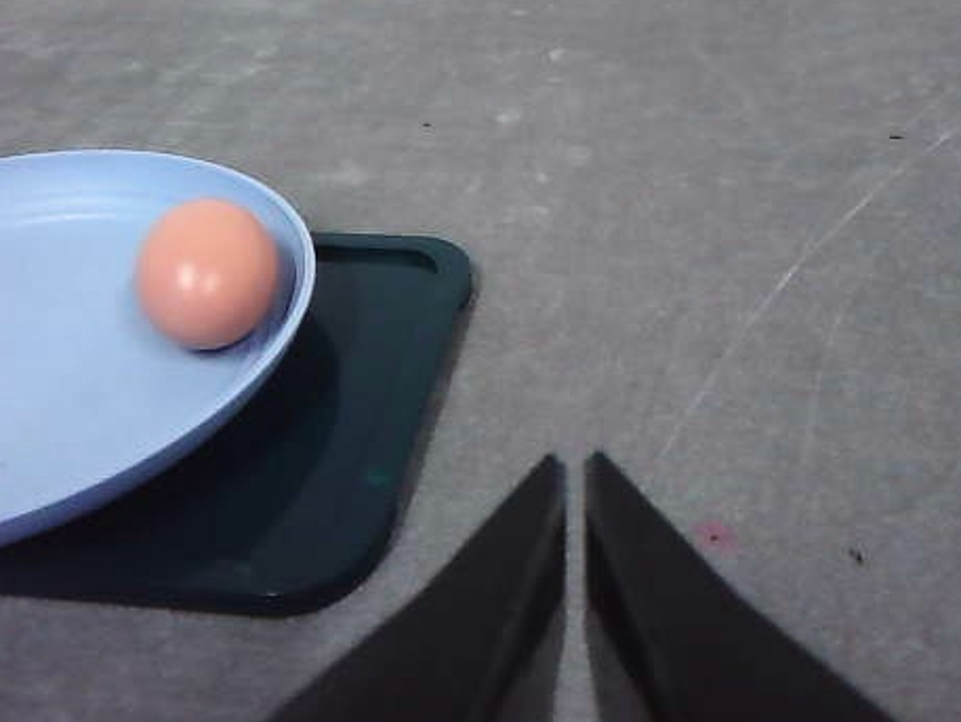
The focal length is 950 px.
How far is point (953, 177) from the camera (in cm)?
42.0
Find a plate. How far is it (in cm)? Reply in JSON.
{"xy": [36, 398], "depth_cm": 29.4}
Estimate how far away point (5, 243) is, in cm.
35.6
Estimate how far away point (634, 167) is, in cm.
43.0
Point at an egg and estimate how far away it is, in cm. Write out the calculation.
Position in the image: (205, 278)
Endpoints: (154, 325), (258, 221)
Span in pixels = sqrt((258 - 154)^2 + (325 - 221)^2) = 147 px
Physical span: about 4.5 cm
Distance = focal length * physical span / span in pixels = 950 * 4.5 / 147 = 29.1 cm
